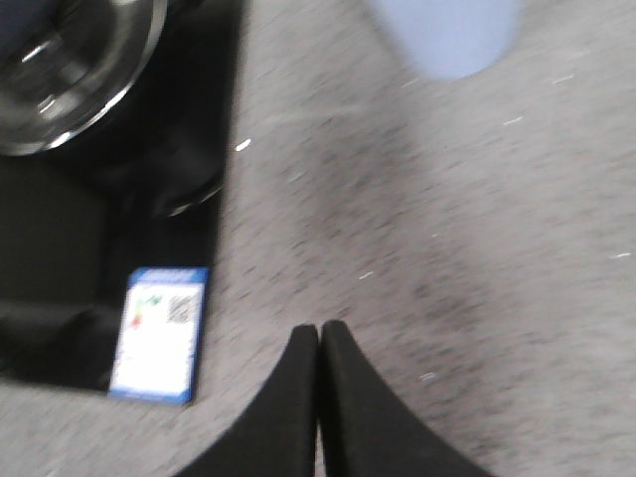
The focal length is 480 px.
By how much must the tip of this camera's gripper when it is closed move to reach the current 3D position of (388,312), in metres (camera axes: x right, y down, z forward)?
(0.030, 0.007, 0.105)

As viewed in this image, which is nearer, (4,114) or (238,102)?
(238,102)

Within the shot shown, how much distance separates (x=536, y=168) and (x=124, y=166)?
0.234 meters

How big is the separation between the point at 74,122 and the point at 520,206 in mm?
276

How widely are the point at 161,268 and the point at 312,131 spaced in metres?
0.112

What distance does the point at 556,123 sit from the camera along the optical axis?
0.224 metres

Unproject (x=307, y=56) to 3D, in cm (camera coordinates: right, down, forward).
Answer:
(-0.8, -10.1, 28.7)

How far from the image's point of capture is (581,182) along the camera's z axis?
212mm

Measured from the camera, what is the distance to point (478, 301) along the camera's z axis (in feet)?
0.690

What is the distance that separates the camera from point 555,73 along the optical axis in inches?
9.12

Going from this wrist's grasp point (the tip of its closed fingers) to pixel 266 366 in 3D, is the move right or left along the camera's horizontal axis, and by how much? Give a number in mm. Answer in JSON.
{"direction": "left", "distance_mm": 27}

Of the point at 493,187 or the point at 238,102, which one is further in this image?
the point at 238,102

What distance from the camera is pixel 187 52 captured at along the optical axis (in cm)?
31.7

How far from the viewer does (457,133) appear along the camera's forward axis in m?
0.239

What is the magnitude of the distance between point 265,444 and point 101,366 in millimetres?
224

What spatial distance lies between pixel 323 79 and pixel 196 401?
7.29 inches

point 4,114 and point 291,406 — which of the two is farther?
point 4,114

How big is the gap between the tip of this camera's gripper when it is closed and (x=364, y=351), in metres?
0.108

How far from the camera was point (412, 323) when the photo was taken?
0.712 feet

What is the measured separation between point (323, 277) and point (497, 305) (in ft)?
0.264

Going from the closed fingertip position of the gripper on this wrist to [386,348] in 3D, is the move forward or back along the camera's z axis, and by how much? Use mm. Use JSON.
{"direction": "forward", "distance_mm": 100}

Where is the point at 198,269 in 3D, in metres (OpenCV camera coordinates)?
(-0.066, 0.022, 0.260)

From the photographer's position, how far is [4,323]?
11.50 inches

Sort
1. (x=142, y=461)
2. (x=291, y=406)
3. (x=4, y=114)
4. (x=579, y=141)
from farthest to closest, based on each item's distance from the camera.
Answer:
(x=4, y=114) → (x=142, y=461) → (x=579, y=141) → (x=291, y=406)

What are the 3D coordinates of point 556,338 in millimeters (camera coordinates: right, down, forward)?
(94, 44, 196)

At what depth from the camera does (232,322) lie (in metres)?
0.248

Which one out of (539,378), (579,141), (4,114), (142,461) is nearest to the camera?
(539,378)
